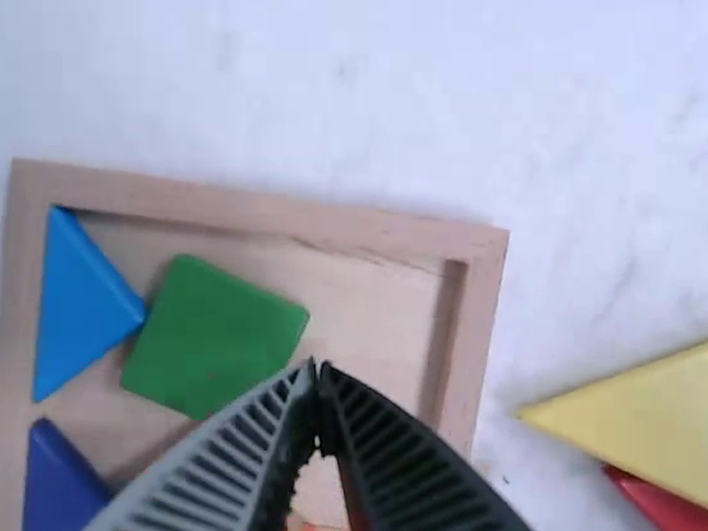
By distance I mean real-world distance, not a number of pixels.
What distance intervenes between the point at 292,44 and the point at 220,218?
0.150ft

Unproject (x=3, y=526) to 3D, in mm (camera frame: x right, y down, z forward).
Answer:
(-90, 67, 146)

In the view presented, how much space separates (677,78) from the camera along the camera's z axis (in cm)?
14.8

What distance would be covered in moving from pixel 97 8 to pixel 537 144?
11.1 cm

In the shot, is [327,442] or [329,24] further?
[329,24]

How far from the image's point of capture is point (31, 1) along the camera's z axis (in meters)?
0.136

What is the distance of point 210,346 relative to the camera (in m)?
0.138

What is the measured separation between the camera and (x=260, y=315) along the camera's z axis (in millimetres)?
138

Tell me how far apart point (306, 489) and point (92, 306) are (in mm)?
71

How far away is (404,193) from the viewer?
0.146 metres

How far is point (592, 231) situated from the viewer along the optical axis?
5.93 inches

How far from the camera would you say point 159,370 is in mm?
137

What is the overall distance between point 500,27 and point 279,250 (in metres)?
0.077

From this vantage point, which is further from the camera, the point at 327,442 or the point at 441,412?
the point at 441,412

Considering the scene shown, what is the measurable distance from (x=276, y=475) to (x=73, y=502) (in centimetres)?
7.6

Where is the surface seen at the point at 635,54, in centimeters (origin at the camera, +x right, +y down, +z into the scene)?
(7.1, -5.3, 14.7)

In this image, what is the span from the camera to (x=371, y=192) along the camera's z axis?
145 millimetres

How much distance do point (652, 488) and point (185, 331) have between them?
125 mm

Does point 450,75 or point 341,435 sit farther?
point 450,75

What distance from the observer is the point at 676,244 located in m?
0.152

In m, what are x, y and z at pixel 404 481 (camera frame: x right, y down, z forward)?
(0.008, 0.033, 0.088)
